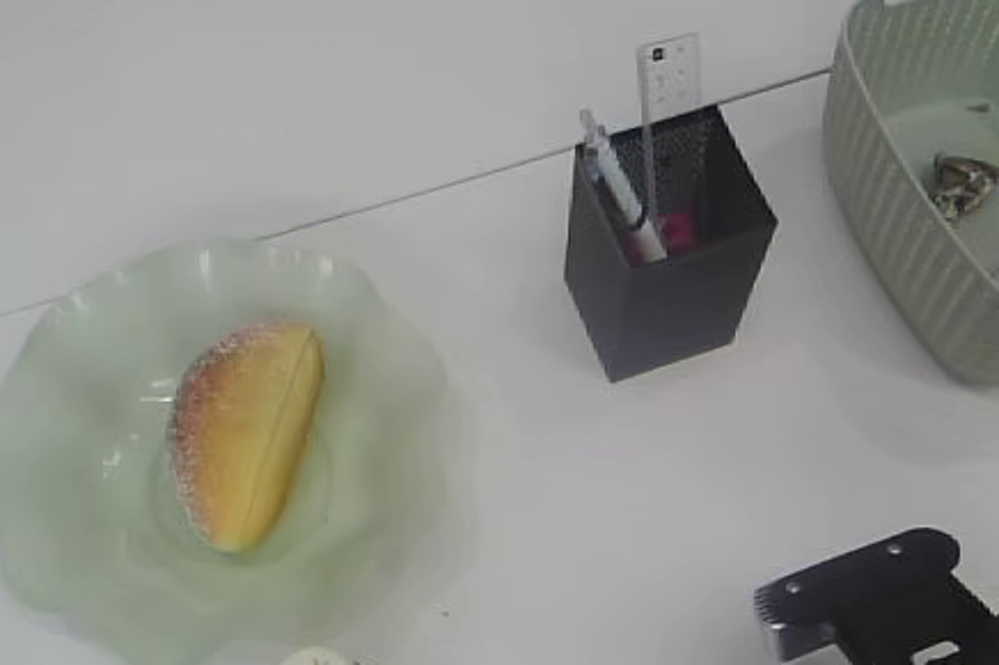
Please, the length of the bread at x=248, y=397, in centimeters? About 10.8 centimeters, I think.
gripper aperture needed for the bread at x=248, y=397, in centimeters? It's about 6.4 centimeters across.
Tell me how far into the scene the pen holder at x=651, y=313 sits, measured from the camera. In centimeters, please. Approximately 53.7 centimeters.
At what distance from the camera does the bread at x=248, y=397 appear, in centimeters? Estimated at 52.4 centimeters.
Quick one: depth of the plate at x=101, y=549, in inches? 21.2 inches.
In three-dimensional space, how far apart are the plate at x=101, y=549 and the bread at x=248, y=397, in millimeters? 103 millimeters or so.
